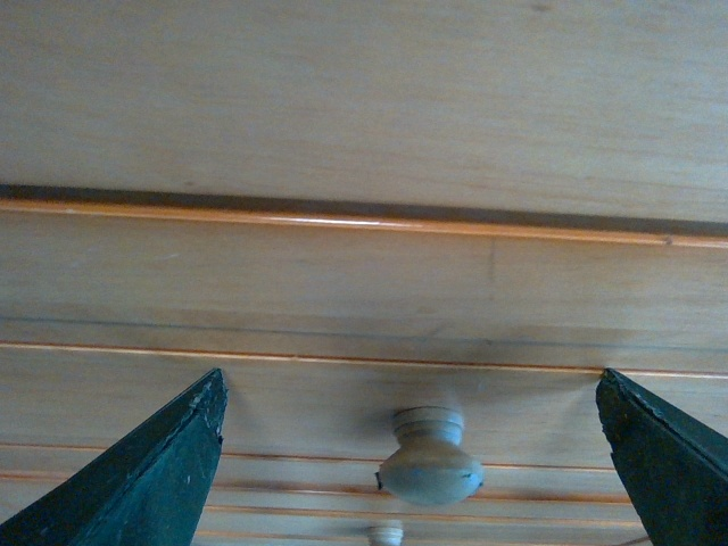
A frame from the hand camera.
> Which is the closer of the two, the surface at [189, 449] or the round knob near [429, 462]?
the surface at [189, 449]
